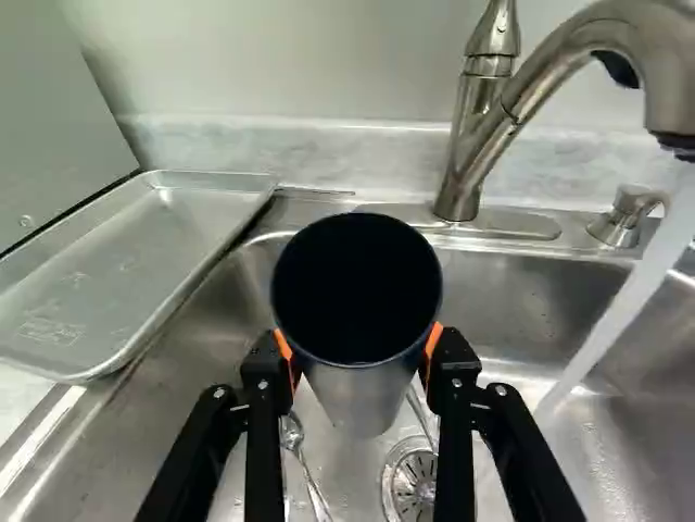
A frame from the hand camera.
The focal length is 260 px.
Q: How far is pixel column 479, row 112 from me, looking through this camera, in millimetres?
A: Roughly 231 mm from the viewpoint.
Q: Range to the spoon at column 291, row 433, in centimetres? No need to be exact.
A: Roughly 34 cm from the viewpoint.
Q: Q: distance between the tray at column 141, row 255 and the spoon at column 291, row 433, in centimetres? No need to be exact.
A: Close to 28 cm.
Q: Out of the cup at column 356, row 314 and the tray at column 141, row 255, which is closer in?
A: The cup sits closer.
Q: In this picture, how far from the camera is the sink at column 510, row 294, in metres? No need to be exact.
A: Looks like 0.31 m.
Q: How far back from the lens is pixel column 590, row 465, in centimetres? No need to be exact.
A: Roughly 30 cm.
